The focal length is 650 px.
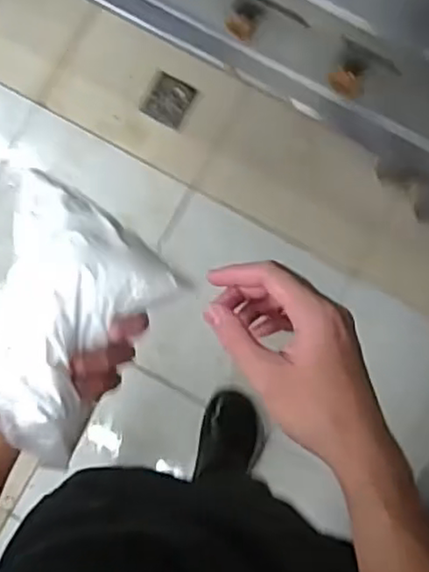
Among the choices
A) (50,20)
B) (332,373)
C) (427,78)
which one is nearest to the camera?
(332,373)

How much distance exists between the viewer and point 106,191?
148.8 cm

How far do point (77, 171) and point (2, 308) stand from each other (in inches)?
41.72

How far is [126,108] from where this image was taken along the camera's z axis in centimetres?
144.5

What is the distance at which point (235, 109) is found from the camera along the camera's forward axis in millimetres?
1442

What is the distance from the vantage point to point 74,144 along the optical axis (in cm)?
146.1

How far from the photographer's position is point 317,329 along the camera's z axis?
41.1 centimetres

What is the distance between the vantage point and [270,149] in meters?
1.463

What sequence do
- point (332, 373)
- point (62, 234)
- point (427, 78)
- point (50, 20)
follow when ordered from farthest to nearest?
1. point (50, 20)
2. point (427, 78)
3. point (62, 234)
4. point (332, 373)

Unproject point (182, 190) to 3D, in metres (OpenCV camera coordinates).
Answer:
(-0.073, -0.218, 1.474)

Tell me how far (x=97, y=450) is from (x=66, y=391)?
1.060 meters

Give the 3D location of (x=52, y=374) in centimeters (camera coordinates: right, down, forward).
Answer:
(-10.9, 5.9, 43.4)

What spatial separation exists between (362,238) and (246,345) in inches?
42.90

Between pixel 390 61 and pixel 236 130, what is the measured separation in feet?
2.325

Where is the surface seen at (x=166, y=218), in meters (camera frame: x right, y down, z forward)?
(-0.111, -0.156, 1.492)

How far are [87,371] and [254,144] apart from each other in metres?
1.089

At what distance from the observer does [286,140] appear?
57.36 inches

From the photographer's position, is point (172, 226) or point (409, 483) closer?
point (409, 483)

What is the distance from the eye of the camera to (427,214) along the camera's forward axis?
4.573 ft

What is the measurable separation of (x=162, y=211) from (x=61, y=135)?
0.944 ft

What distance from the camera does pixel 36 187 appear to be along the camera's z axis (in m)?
0.483

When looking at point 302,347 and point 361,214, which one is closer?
point 302,347
